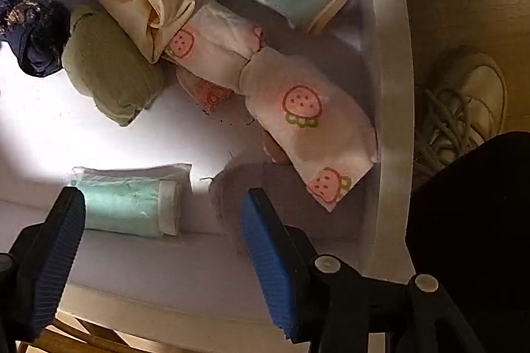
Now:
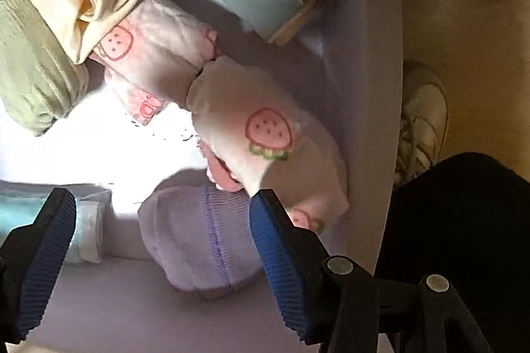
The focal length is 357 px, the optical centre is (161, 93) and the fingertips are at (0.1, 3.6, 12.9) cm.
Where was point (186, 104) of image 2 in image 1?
[240, 90]
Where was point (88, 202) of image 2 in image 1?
[166, 182]
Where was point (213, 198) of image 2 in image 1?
[269, 170]
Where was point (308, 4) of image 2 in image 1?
out of view
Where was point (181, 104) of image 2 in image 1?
[237, 91]
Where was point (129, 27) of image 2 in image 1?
[190, 30]
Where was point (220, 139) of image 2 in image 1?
[265, 116]
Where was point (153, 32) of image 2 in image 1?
[209, 32]
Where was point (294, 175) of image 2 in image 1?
[323, 140]
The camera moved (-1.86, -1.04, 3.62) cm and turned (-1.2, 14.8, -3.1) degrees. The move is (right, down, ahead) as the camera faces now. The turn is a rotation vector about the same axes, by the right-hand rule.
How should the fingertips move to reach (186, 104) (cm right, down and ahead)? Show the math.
In image 1: (240, 90)
Lens distortion: small
Without the rotation = (240, 90) rotated by (1.2, -14.8, 3.1) degrees = (147, 84)
Shift in x = 147 − 186 = -39 px
Pixels from centre = 147 − 161 = -14 px
Depth = (focal length × move right − pixels from centre × move ahead) / shift = (357 × (-1.86) − (-14) × 3.62) / (-39) = (-664.02 − (-50.68)) / (-39) = -613.34 / (-39) = 15.7 cm
Right of the camera = (x − centre x) × depth / focal length = (186 − 161) × 15.7 / 357 = 1.1 cm
Down from the camera = (y − centre y) × depth / focal length = (104 − 93) × 15.7 / 357 = 0.5 cm
Offset = (right, down, depth) − fingertips = (1.1, 0.5, 15.7) − (0.1, 3.6, 12.9) = (1.0, -3.1, 2.8) cm
Would closing now pinch that exact spot? no
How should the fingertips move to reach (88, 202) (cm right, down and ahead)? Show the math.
In image 1: (166, 182)
Lens distortion: too large to triangulate
Depth ≈ 20.9 cm
Right of the camera ≈ -4.4 cm
Down from the camera ≈ 6.7 cm
Offset = (right, down, depth) − fingertips = (-4.4, 6.7, 20.9) − (0.1, 3.6, 12.9) = (-4.5, 3.1, 8.0) cm
Would closing now pinch that exact spot? no
